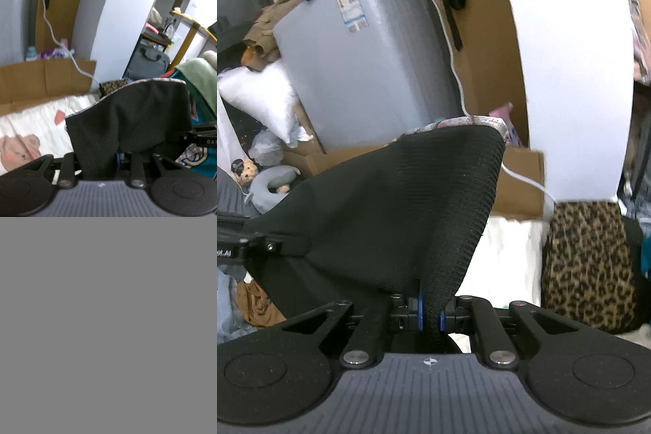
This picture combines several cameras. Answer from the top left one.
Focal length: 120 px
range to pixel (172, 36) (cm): 160.8
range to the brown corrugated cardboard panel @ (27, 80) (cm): 47.5
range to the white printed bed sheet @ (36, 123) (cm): 46.5
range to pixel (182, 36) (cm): 147.7
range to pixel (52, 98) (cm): 59.2
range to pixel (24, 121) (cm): 45.1
